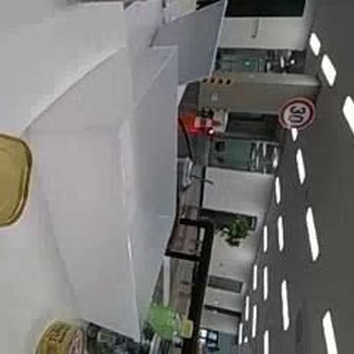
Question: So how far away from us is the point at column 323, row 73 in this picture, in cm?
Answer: approximately 695.2 centimeters

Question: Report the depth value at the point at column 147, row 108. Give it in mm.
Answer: approximately 514 millimeters

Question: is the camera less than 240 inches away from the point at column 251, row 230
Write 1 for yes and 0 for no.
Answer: 0

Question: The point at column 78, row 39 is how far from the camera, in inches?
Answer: approximately 13.5 inches

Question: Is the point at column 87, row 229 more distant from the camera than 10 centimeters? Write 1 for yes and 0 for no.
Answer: 1

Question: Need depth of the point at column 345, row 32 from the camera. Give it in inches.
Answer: approximately 235.2 inches

